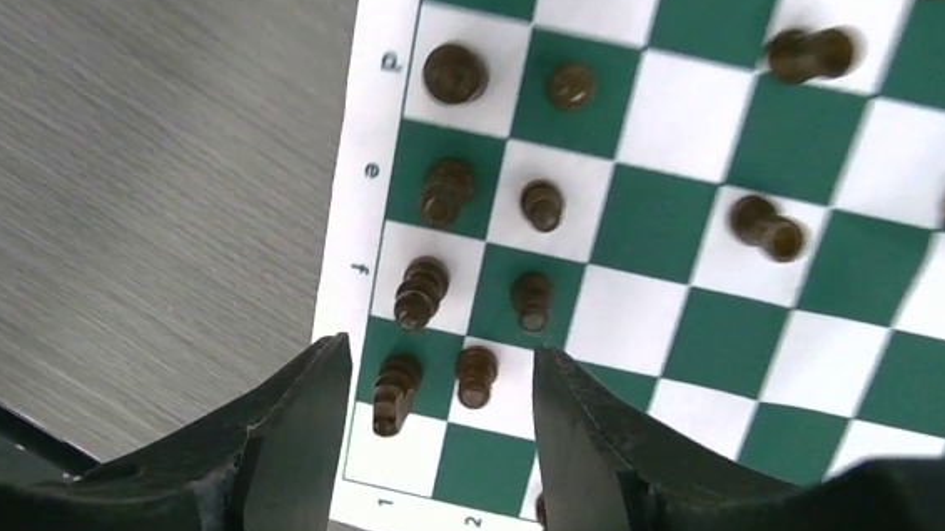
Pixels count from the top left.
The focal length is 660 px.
If you stood opposite the camera facing the lens, which side is the board @ (832, 358) on, right or left?
1. right 2. left
2
For a grab at the centre of this view, which way would the grab be too far relative to the board @ (832, 358), right or left?
1. left 2. right
1
